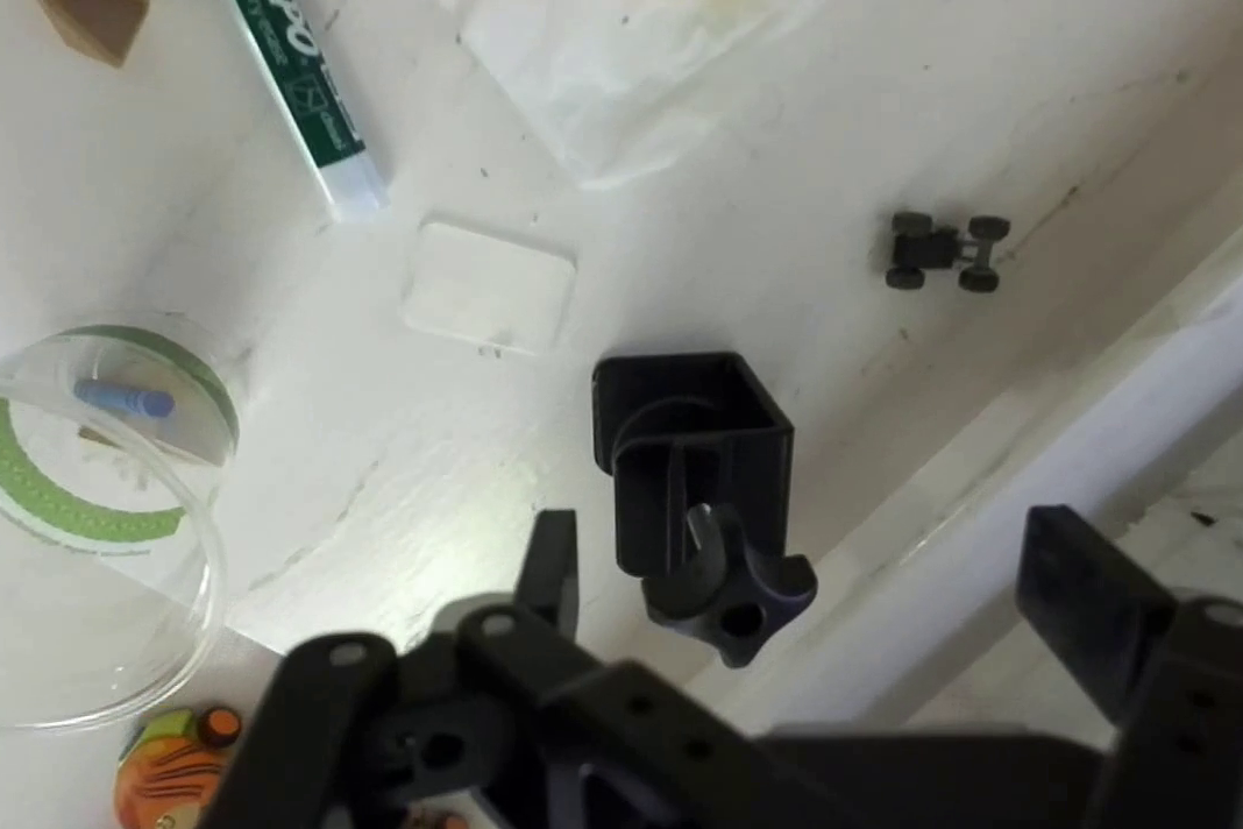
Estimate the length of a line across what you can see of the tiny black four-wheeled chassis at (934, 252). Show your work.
Physical size ≈ 3.4 cm
Opposite edges: (890, 250), (992, 255)
Size in the image = √((992 - 890)² + (255 - 250)²) = 102 px
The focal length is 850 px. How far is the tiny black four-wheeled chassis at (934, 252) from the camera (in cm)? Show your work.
Depth = focal length × physical size / size in the image = 850 × 3.4 / 102 = 28.3 cm
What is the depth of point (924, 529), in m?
0.273
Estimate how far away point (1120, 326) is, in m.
0.316
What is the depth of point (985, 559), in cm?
27.4
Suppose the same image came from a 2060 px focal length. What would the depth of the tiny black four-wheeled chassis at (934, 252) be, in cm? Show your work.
Depth = focal length × physical size / size in the image = 2060 × 3.4 / 102 = 68.7 cm
